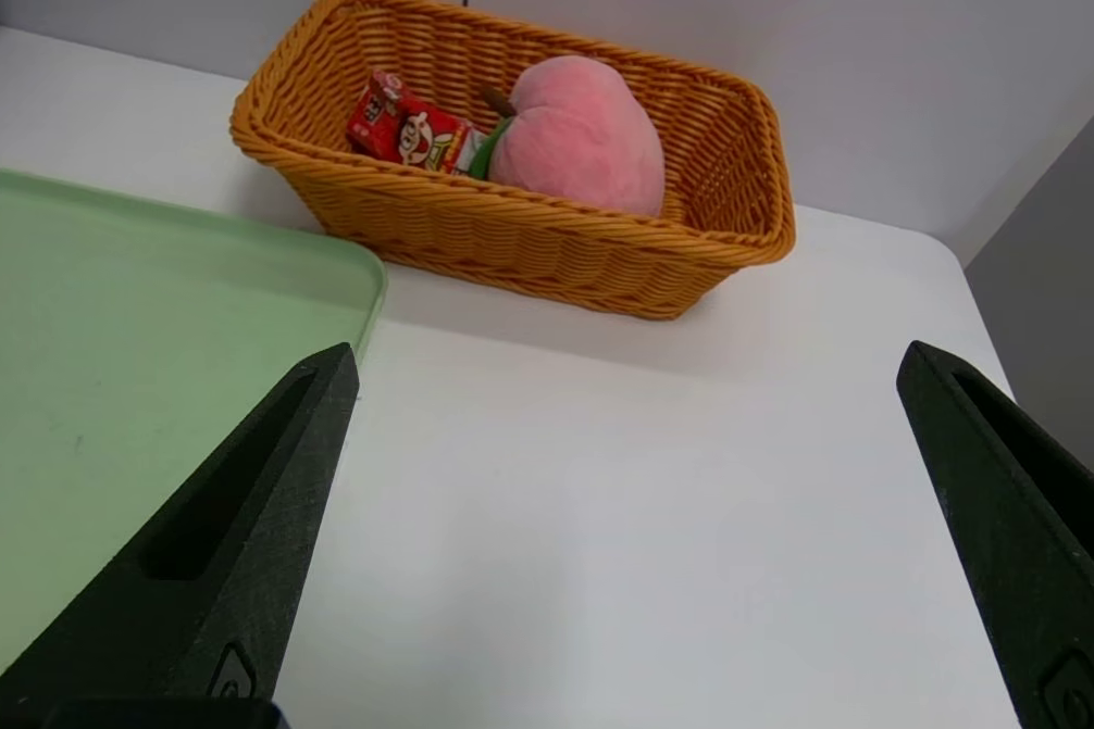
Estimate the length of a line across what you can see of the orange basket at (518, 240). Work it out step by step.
Real size ≈ 28.9 cm
Edges: (245, 89), (793, 224)
Size in pixels = √((793 - 245)² + (224 - 89)²) = 564 px
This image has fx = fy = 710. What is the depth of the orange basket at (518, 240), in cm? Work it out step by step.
Distance = focal length × real size / size in pixels = 710 × 28.9 / 564 = 36.4 cm
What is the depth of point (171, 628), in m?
0.065
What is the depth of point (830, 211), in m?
0.551
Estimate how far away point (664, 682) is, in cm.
29.6
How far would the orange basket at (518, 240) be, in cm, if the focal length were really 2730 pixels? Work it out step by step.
Distance = focal length × real size / size in pixels = 2730 × 28.9 / 564 = 139.9 cm
